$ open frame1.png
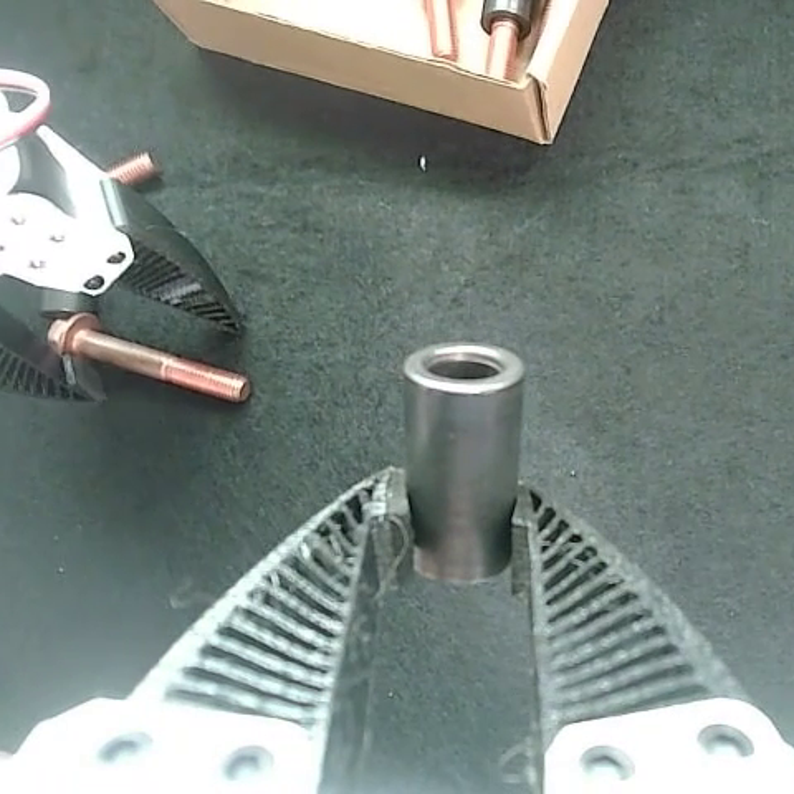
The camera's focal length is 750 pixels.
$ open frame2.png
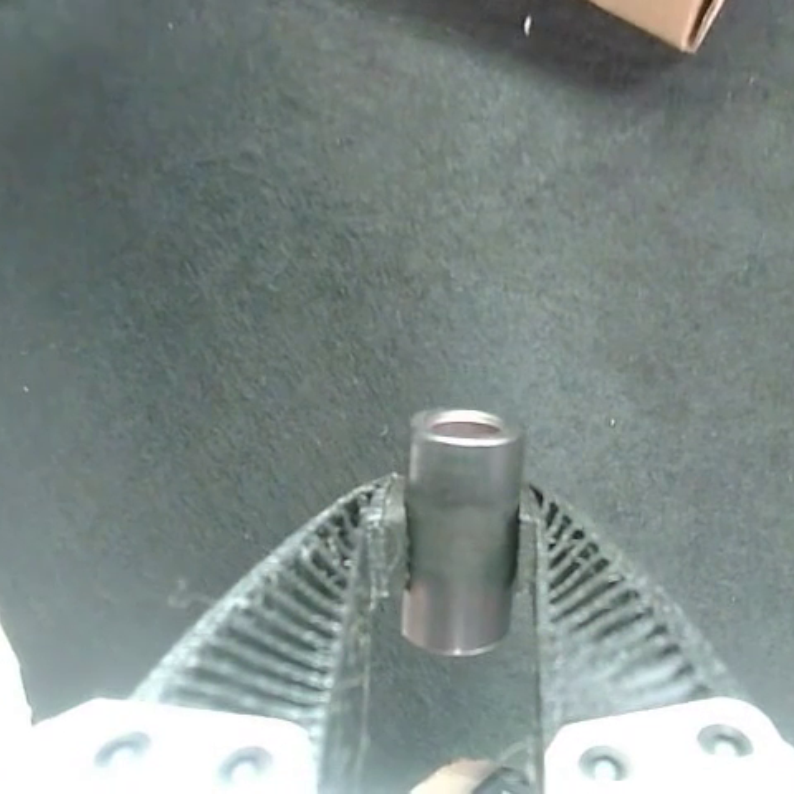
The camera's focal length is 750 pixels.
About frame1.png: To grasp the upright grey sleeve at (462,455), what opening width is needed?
0.018 m.
